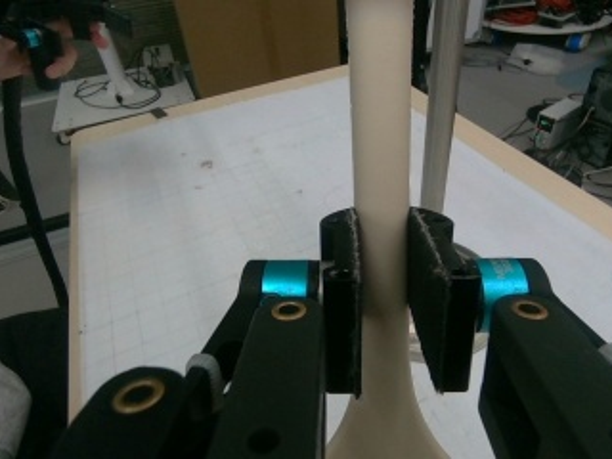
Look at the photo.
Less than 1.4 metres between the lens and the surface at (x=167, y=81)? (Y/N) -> N
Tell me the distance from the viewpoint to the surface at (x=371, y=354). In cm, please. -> 11.4 centimetres
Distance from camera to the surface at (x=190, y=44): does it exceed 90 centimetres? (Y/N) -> Y
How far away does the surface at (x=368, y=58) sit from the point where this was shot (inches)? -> 3.5 inches
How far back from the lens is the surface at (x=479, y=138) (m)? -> 0.573 metres
